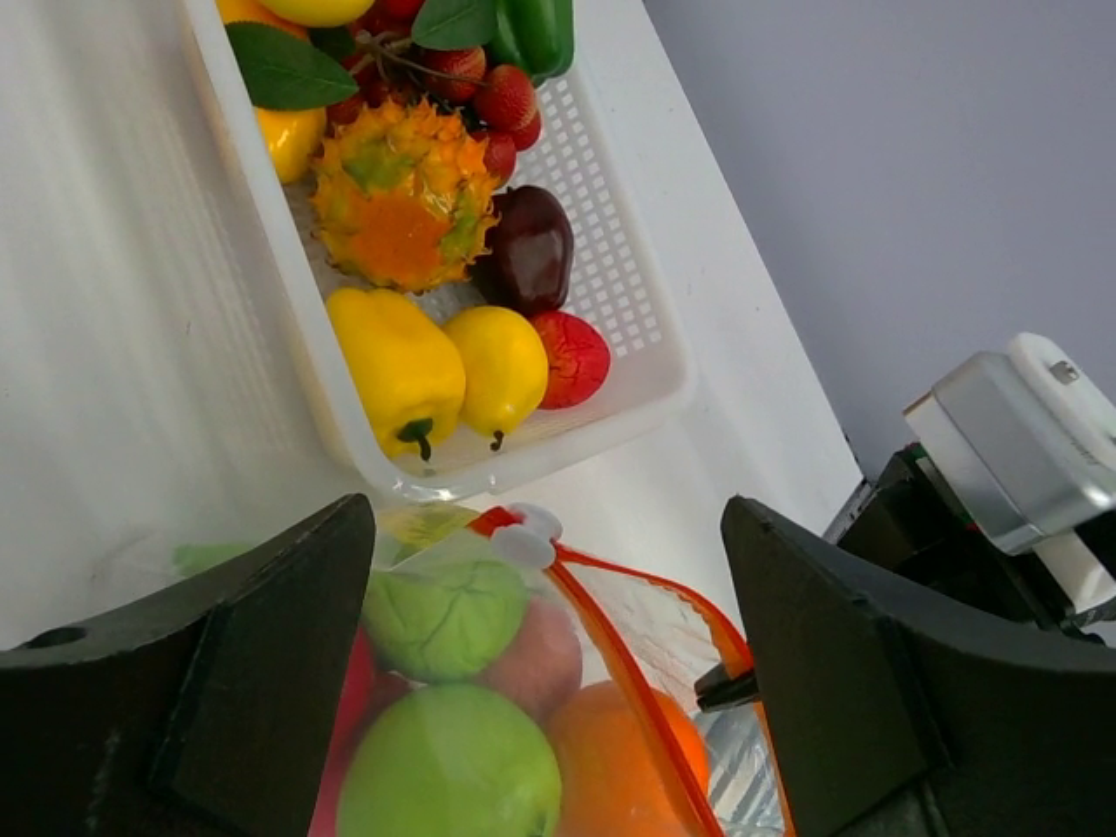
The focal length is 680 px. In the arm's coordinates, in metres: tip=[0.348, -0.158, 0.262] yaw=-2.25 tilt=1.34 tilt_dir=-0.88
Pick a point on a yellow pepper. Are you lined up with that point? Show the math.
Yellow pepper: pixel (405, 365)
Spot straight below the gripper: (219, 615)
Error right in the image ≈ 0.043 m
Error up in the image ≈ 0.120 m
Image right, in the arm's axes = (cos(yaw), sin(yaw)) = (cos(-2.25), sin(-2.25)) = (-0.628, -0.778)
Image up, in the arm's axes = (-sin(yaw), cos(yaw)) = (0.778, -0.628)
Move = error right · image right + error up · image up = 0.043 · (-0.628, -0.778) + 0.120 · (0.778, -0.628) = (0.066, -0.109) m
Goal = tip + move = (0.348, -0.158) + (0.066, -0.109) = (0.414, -0.267) m
Length of the move = √(0.066² + (-0.109)²) = 0.127 m
Lined up (within 0.02 m)? 0.127 ≥ 0.02, so no
